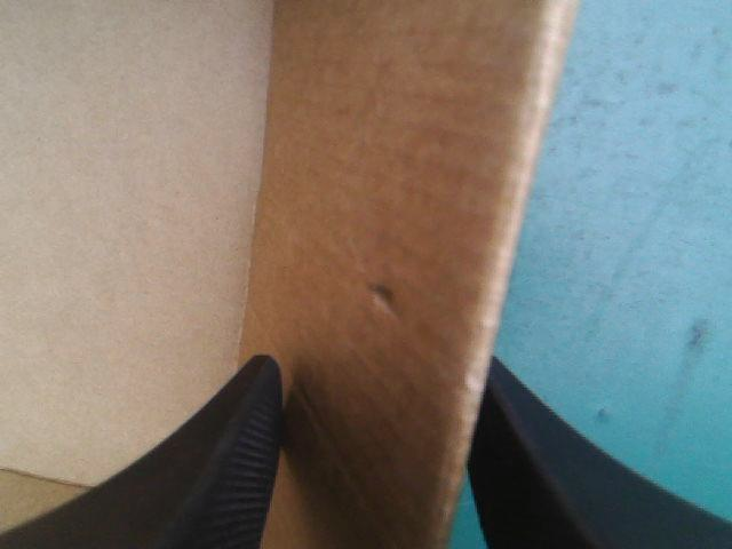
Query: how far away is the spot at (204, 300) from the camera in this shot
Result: Approx. 0.183 m.
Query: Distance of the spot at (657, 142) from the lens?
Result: Approx. 0.164 m.
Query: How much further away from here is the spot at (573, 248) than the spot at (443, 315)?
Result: Approx. 0.091 m.
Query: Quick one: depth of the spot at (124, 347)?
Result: Approx. 0.188 m.
